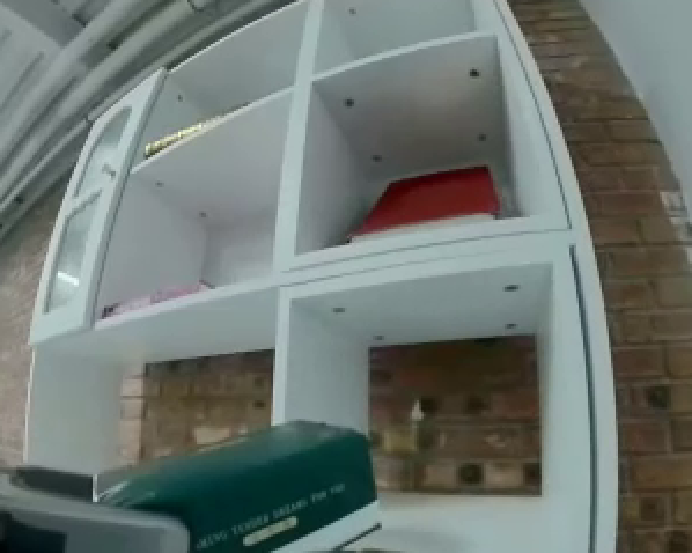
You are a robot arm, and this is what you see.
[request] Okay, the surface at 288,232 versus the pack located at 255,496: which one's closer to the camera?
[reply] the pack located at 255,496
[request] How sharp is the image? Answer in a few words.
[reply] Rather soft and slightly blurry
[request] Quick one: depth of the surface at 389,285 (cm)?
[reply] 33.5 centimetres
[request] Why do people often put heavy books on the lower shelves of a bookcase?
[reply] Keeping the weight low makes the bookcase less likely to tip over.
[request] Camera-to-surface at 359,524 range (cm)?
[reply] 18.0 centimetres
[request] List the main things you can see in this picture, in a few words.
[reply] White shelving, packs, brick wall, ceiling pipes, gripper
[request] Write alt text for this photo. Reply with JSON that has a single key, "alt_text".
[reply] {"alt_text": "A green pack near a gripper in front of a white shelving unit with a red item on it, against a brick wall."}
